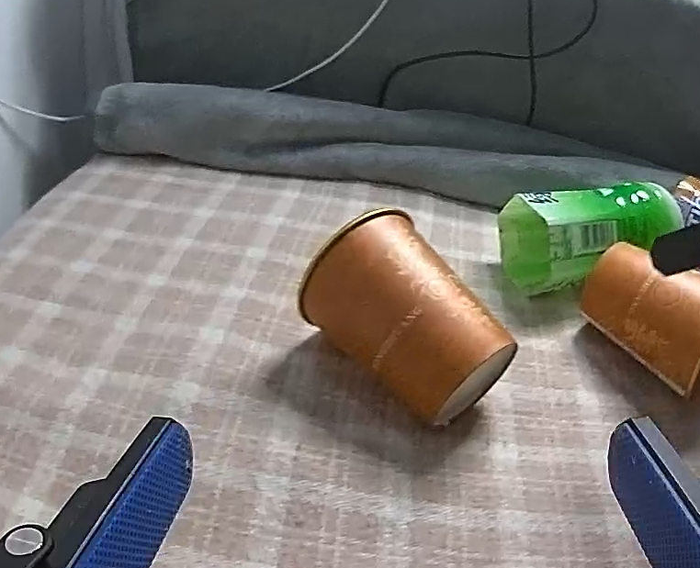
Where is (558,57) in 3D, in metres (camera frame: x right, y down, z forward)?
(0.162, -0.179, 0.400)

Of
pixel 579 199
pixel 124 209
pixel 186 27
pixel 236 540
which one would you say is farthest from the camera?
pixel 186 27

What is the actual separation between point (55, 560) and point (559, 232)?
0.995 feet

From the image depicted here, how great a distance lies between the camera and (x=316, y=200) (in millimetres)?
406

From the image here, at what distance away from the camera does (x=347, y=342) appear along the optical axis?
0.257 metres

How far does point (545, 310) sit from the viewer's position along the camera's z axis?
1.098 ft

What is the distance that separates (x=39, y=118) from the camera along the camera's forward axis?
425mm

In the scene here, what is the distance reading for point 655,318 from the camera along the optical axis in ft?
0.877

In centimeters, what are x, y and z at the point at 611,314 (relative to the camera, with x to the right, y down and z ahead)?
(14.4, 1.7, 29.1)

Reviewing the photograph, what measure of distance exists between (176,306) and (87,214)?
12.4 cm

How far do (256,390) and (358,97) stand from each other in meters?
0.281

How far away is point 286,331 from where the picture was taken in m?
0.296

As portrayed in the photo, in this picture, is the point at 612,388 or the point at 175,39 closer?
the point at 612,388

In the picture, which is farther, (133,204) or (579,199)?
(133,204)

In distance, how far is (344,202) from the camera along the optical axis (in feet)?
1.345

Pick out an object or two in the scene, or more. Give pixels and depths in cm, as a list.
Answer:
- grey cushion (502,43): 40.1 cm

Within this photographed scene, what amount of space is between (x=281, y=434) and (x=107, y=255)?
0.171 meters

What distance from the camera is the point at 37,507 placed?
0.634 ft
